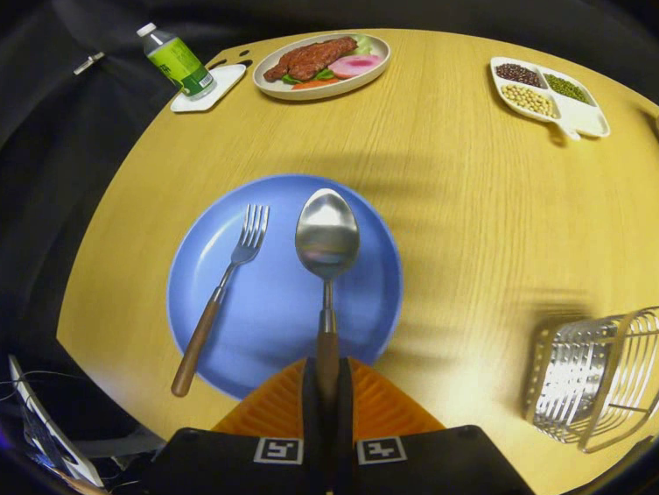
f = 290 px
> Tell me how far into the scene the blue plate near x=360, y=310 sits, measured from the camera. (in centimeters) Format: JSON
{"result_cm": 19.9}
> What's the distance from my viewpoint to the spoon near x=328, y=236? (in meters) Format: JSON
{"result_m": 0.175}
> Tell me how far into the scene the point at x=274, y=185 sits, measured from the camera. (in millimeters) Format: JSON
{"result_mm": 249}
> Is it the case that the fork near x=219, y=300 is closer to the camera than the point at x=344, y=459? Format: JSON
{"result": false}
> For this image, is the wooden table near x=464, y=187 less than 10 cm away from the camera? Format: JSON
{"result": false}
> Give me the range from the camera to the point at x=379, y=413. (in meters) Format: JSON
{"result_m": 0.088}
